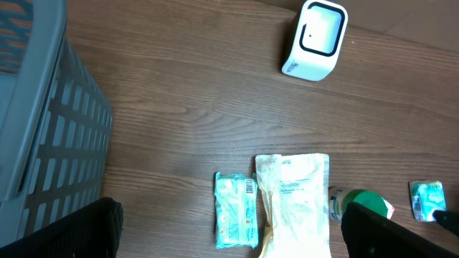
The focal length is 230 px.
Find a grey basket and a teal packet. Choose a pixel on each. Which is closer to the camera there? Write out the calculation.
Grey basket: at (56, 110), depth ≈ 18.4 cm
Teal packet: at (237, 187), depth ≈ 40.3 cm
Depths: 18.4 < 40.3
Answer: grey basket
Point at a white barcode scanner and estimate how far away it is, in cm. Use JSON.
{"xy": [319, 24], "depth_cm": 41.4}
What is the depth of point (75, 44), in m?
0.41
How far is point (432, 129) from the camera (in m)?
0.52
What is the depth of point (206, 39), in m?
0.46
